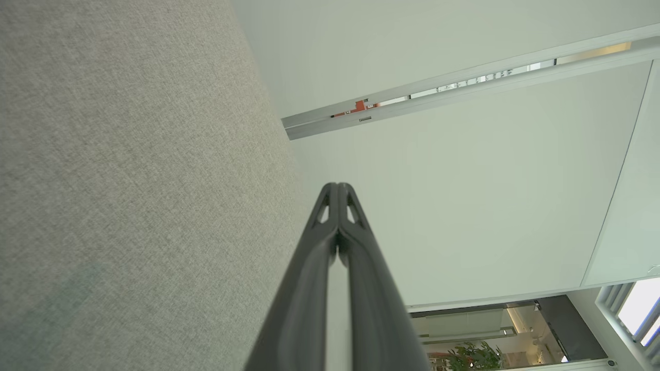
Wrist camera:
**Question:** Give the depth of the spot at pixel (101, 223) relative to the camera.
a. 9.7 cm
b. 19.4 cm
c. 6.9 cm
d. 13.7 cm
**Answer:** d. 13.7 cm

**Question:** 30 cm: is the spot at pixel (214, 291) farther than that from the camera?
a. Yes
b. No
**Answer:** b. No

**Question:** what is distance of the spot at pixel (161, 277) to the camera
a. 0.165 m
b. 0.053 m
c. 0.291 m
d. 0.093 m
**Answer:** a. 0.165 m

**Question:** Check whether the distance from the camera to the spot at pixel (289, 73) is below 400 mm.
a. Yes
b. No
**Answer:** b. No

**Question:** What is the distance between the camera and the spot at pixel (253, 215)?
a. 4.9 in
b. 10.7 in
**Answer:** b. 10.7 in

